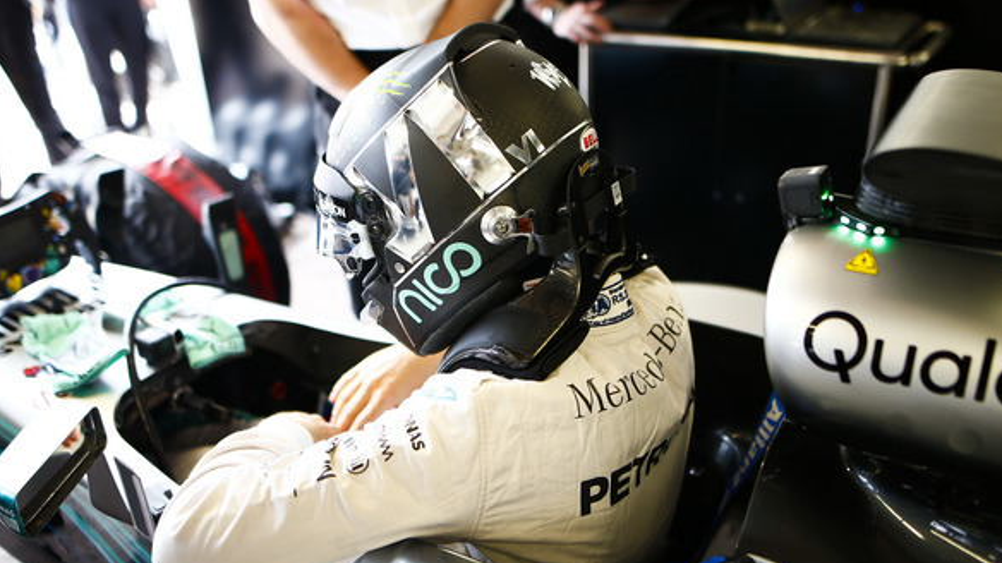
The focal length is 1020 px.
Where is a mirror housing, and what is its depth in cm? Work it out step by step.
Pixel: (43, 467)
Opposite edges: (0, 522), (93, 407)
Apparent size = sqrt((93 - 0)^2 + (522 - 407)^2) = 148 px
Actual size: about 13.8 cm
Distance from the camera = focal length * actual size / apparent size = 1020 * 13.8 / 148 = 95.1 cm
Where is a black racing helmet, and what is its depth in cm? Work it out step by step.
Pixel: (458, 182)
Opposite edges: (373, 320), (537, 55)
Apparent size = sqrt((537 - 373)^2 + (320 - 55)^2) = 312 px
Actual size: about 27.9 cm
Distance from the camera = focal length * actual size / apparent size = 1020 * 27.9 / 312 = 91.2 cm
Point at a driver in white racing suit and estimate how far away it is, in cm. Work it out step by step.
Pixel: (498, 339)
Opposite edges: (400, 539), (555, 71)
Apparent size = sqrt((555 - 400)^2 + (539 - 71)^2) = 493 px
Actual size: about 43.1 cm
Distance from the camera = focal length * actual size / apparent size = 1020 * 43.1 / 493 = 89.2 cm
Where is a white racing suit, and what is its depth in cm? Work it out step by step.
Pixel: (467, 469)
Opposite edges: (153, 546), (688, 412)
Apparent size = sqrt((688 - 153)^2 + (546 - 412)^2) = 552 px
Actual size: about 45.0 cm
Distance from the camera = focal length * actual size / apparent size = 1020 * 45.0 / 552 = 83.2 cm
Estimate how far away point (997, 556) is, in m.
0.76
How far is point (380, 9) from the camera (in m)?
1.62
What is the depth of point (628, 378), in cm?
87.5
